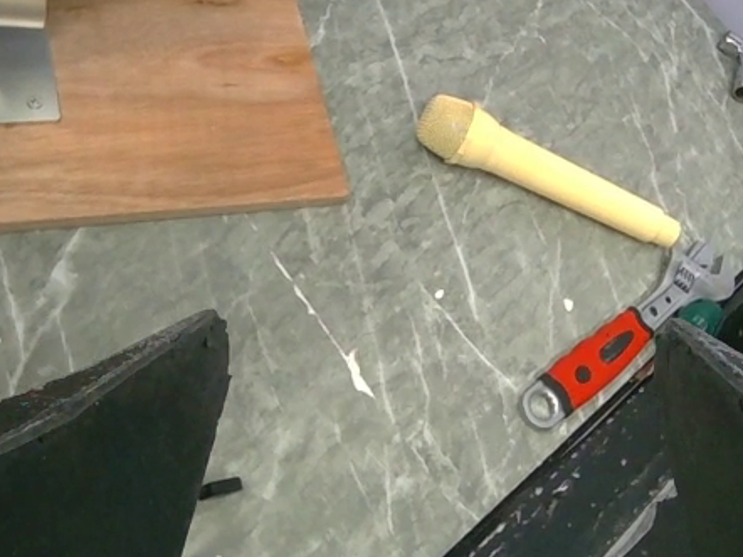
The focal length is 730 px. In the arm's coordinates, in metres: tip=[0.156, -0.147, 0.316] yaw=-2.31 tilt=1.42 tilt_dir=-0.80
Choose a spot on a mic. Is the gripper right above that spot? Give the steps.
Mic: at (464, 137)
Going straight down, the gripper lands at: (223, 530)
Error right in the image ≈ 0.115 m
Error up in the image ≈ 0.271 m
Image right, in the arm's axes = (cos(yaw), sin(yaw)) = (cos(-2.31), sin(-2.31)) = (-0.674, -0.739)
Image up, in the arm's axes = (-sin(yaw), cos(yaw)) = (0.739, -0.674)
Move = error right * image right + error up * image up = 0.115 * (-0.674, -0.739) + 0.271 * (0.739, -0.674) = (0.123, -0.268) m
New position = tip + move = (0.156, -0.147) + (0.123, -0.268) = (0.279, -0.415) m
Length of the move = sqrt(0.123^2 + (-0.268)^2) = 0.295 m
Lined up (within 0.02 m)? 0.295 >= 0.02, so no
